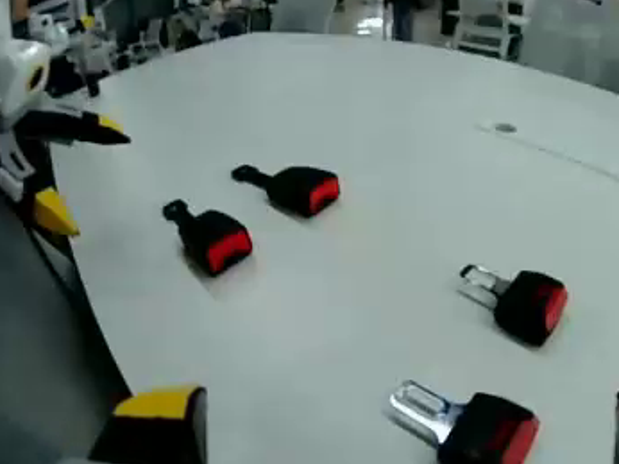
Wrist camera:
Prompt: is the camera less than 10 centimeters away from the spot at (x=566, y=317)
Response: nope

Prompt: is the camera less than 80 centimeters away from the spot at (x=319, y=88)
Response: yep

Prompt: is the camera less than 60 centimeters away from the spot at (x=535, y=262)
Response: yep

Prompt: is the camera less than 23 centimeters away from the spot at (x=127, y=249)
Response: nope

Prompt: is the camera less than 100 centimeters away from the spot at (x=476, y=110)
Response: yep

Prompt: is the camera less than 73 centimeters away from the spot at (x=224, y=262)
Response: yep

